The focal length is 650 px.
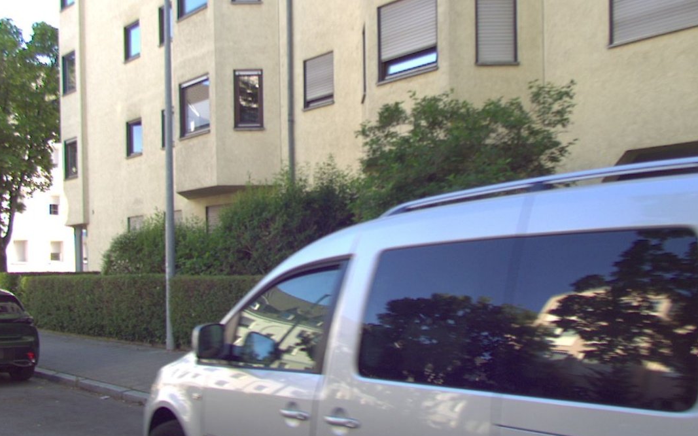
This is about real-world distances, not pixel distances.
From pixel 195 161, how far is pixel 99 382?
22.3ft

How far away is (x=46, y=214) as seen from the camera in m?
42.3

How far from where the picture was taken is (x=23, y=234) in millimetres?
40825

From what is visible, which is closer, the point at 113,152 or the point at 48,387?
the point at 48,387

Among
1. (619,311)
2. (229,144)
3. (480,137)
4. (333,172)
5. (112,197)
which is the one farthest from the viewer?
(112,197)

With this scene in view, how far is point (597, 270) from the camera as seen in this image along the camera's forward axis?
2111 millimetres

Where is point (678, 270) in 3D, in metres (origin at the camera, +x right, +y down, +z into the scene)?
(0.92, 0.15, 1.89)

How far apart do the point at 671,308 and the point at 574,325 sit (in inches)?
11.0

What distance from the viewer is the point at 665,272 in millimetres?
1890

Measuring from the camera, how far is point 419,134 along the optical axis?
9193mm

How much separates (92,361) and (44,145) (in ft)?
49.9

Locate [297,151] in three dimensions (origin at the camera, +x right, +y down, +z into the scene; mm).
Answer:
(-1123, -1373, 14049)

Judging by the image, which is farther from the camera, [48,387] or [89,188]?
[89,188]

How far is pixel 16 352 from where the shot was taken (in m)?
8.86

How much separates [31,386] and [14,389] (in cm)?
26

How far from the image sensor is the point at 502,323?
2.54 m

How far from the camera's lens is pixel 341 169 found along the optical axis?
13.1 meters

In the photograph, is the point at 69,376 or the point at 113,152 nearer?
the point at 69,376

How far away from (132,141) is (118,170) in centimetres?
101

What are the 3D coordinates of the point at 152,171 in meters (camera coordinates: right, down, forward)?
(-5.47, -1.25, 17.93)

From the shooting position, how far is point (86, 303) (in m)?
13.5

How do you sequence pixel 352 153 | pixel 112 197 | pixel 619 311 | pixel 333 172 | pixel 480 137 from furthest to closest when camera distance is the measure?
pixel 112 197 → pixel 352 153 → pixel 333 172 → pixel 480 137 → pixel 619 311

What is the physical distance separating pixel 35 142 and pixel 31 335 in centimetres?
1505
